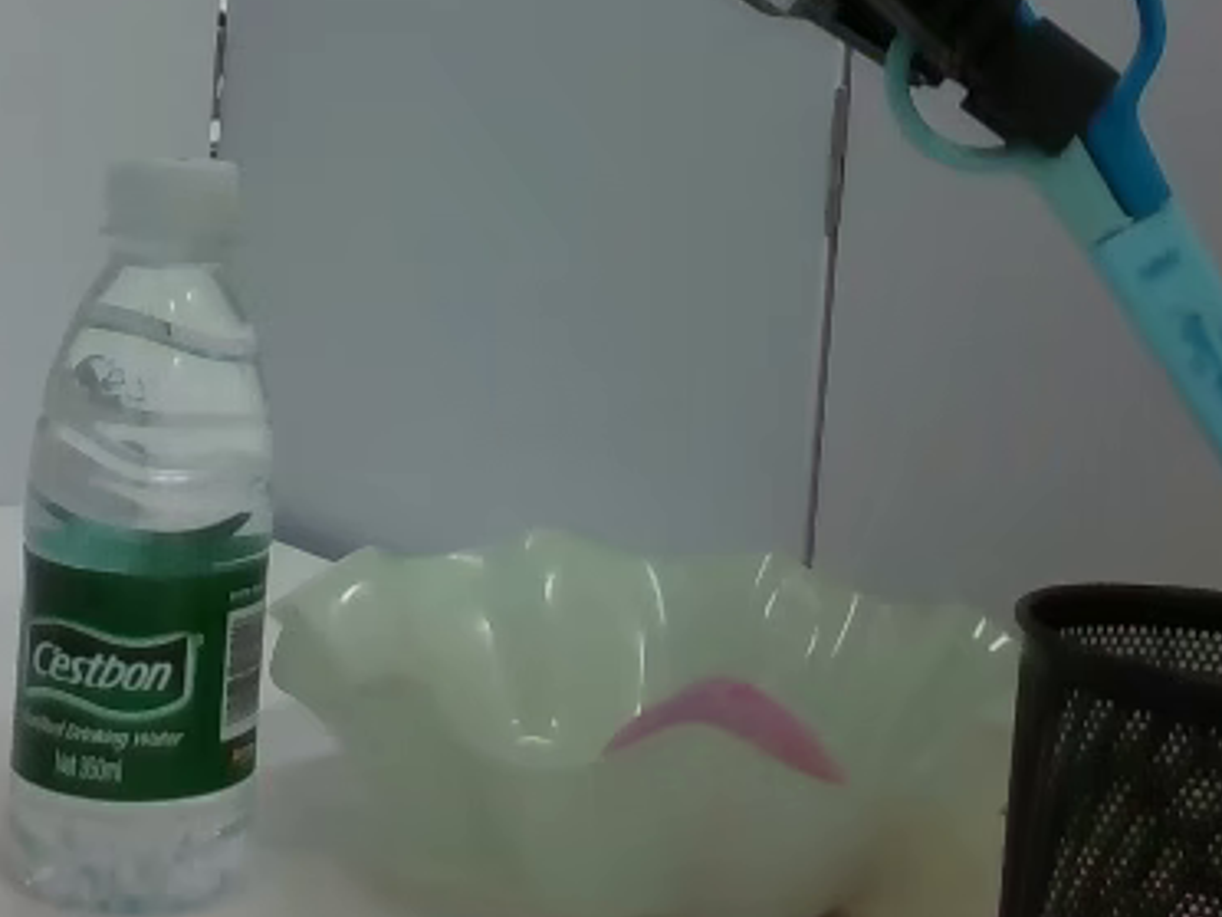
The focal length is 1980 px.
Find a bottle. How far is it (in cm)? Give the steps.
Position in the image: (149, 471)
Edge pixels: (126, 912), (167, 161)
Apparent span = sqrt((167 - 126)^2 + (912 - 161)^2) = 752 px
Actual span: about 17.7 cm
Distance = focal length * actual span / apparent span = 1980 * 17.7 / 752 = 46.6 cm
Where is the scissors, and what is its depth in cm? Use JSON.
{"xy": [1105, 192], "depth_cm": 39.8}
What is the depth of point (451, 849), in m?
0.48
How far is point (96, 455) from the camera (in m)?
0.47
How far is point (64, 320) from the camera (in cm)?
93.4
